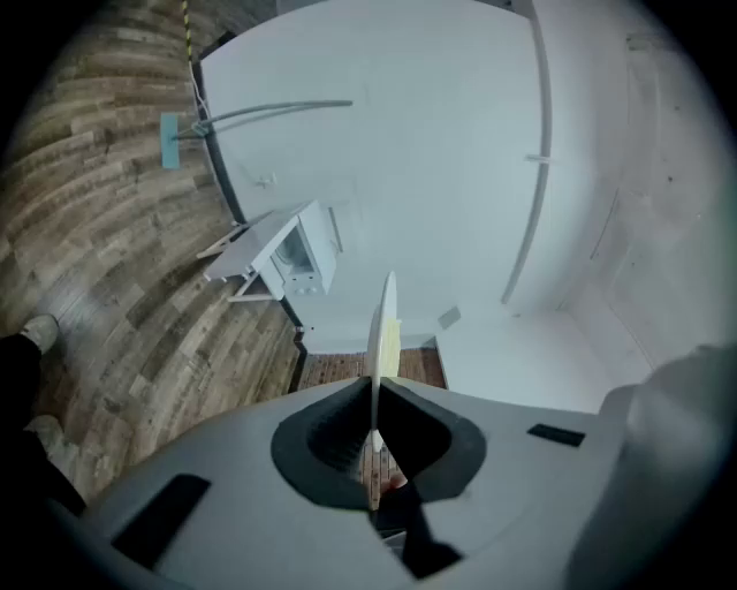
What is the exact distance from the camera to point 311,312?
1.57 metres

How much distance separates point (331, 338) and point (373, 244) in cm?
98.4

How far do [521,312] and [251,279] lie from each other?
2438 millimetres

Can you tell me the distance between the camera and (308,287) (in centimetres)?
90.2

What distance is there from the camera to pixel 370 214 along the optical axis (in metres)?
1.00

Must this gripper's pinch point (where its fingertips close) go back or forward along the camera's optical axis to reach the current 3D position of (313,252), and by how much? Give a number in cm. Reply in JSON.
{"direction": "forward", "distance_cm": 67.6}

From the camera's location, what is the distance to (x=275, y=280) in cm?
85.8

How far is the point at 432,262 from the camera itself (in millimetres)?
1204

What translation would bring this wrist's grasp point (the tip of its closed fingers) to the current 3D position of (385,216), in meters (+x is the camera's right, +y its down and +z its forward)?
(0.083, -0.526, 0.893)

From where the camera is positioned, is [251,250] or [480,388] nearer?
[251,250]

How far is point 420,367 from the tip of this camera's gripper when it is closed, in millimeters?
1545

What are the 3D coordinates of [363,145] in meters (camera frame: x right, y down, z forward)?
(-0.036, -0.774, 0.747)

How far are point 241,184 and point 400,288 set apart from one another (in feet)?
4.40

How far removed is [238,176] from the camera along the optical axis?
805 mm

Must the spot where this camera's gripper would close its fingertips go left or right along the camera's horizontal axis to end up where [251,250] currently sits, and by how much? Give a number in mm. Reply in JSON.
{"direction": "left", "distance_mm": 372}

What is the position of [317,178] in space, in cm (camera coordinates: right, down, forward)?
(-29.8, -65.3, 85.3)

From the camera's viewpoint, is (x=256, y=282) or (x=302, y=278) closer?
(x=302, y=278)

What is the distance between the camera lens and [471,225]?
3.311 feet

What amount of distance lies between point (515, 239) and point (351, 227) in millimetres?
1192

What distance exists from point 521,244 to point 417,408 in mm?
1577

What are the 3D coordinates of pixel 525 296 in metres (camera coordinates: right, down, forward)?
(1.486, 0.029, 1.338)

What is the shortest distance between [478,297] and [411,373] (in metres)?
0.91

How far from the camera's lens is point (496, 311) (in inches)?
55.09

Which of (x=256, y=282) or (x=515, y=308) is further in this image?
(x=515, y=308)

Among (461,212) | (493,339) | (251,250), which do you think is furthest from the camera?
(493,339)

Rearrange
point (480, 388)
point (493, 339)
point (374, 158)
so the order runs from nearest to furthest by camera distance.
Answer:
point (374, 158)
point (480, 388)
point (493, 339)

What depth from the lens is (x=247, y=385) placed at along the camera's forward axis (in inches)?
38.59
